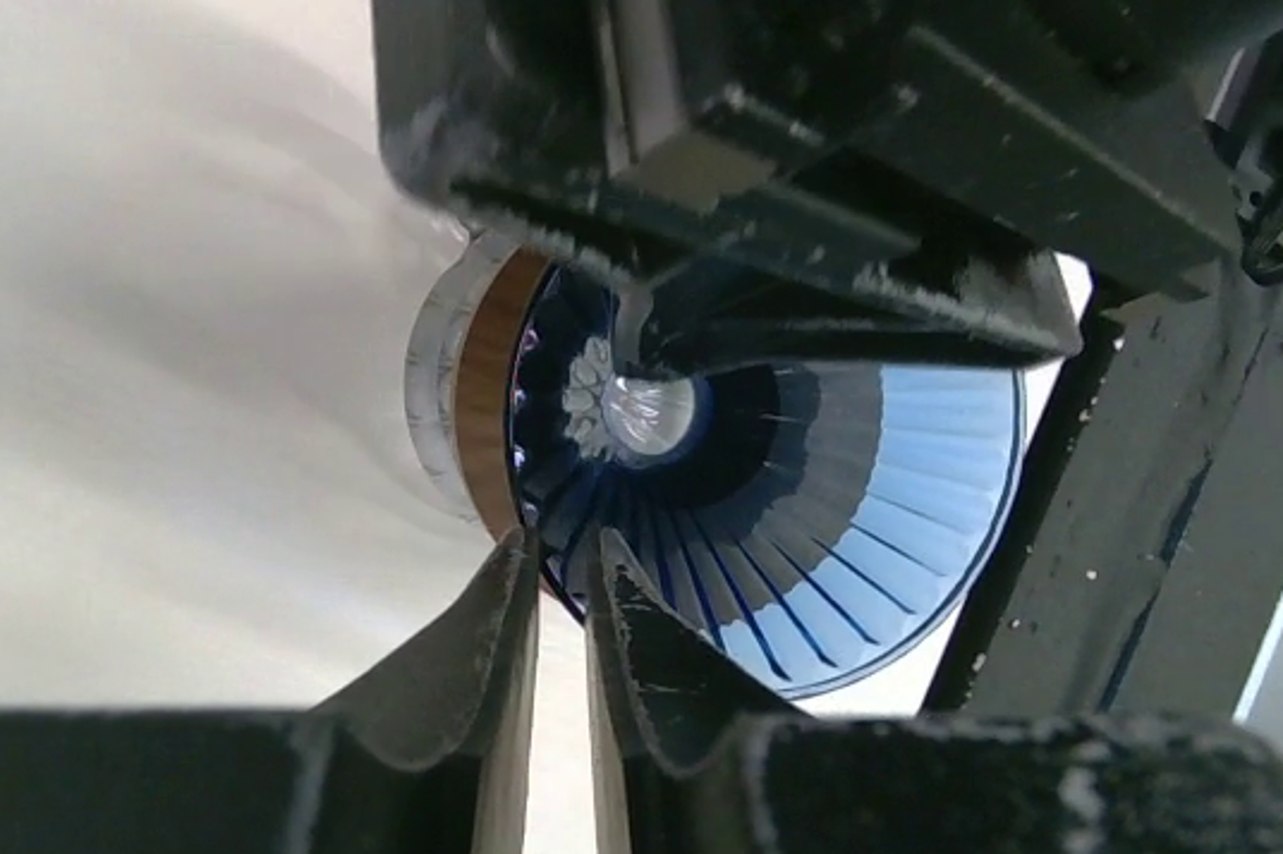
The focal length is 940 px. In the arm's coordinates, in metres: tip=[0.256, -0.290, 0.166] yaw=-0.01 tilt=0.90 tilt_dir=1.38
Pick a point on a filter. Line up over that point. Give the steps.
Filter: pixel (810, 510)
Where the gripper would land: (455, 493)
Gap right in the picture ~ 0.063 m
Gap up in the picture ~ 0.002 m
Picture right, in the arm's axes = (cos(yaw), sin(yaw)) = (cos(-0.01), sin(-0.01)) = (1.000, -0.010)
Picture up, in the arm's axes = (-sin(yaw), cos(yaw)) = (0.010, 1.000)
Move = gap right * picture right + gap up * picture up = 0.063 * (1.000, -0.010) + 0.002 * (0.010, 1.000) = (0.063, 0.001) m
New position = tip + move = (0.256, -0.290) + (0.063, 0.001) = (0.319, -0.289) m
Distance to move = sqrt(0.063**2 + 0.001**2) = 0.063 m
Lined up already (within 0.02 m)? 0.063 >= 0.02, so no
